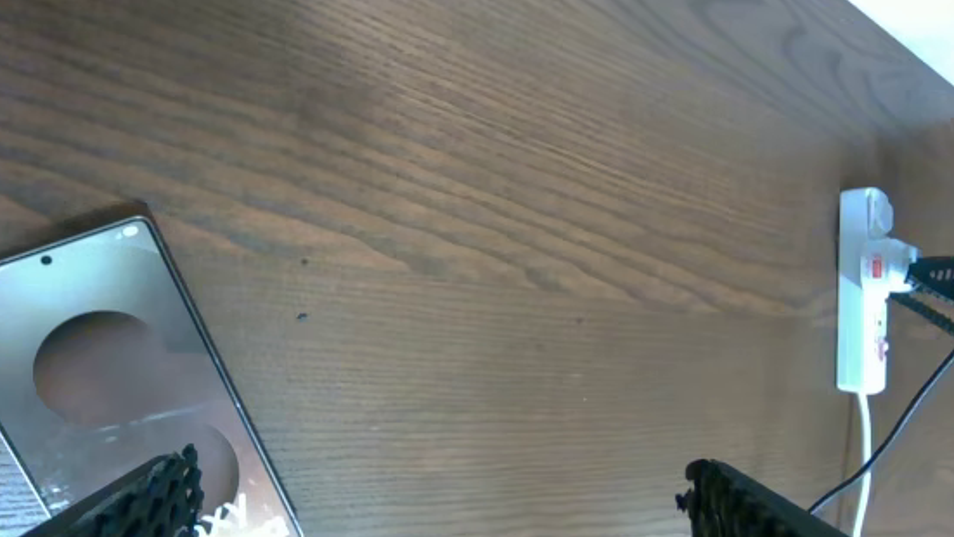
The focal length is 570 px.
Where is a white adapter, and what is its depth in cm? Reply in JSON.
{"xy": [876, 257], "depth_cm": 54.3}
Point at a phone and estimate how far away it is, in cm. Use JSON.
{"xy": [68, 323], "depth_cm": 21.2}
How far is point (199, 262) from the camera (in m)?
0.247
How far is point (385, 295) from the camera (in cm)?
29.7
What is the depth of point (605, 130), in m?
0.392
